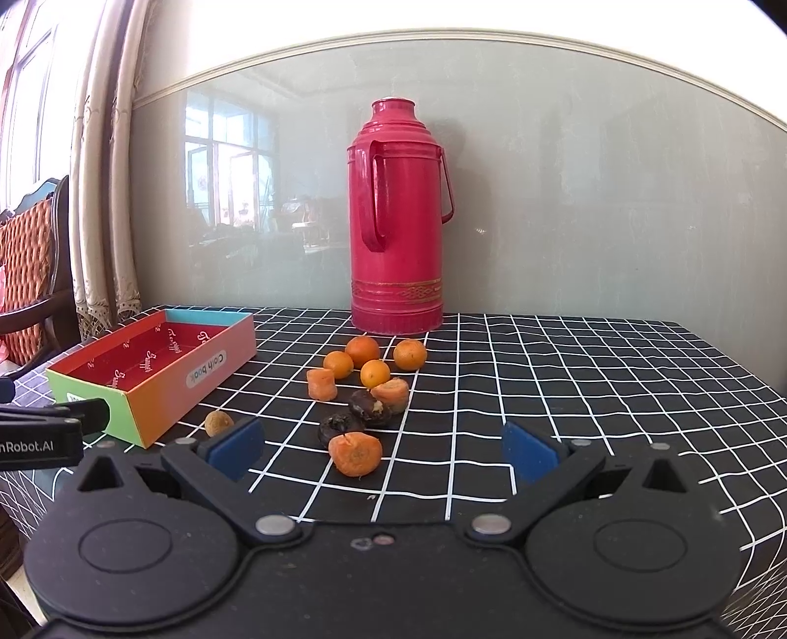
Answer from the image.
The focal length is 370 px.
For the orange seen at 408,353, the width is 37 mm.
The direct distance between the cardboard box seen at 176,338 and the orange seen at 408,353 works out to 346 mm.
Measured from the camera, the farther of the cardboard box and the orange seen at 408,353 is the cardboard box.
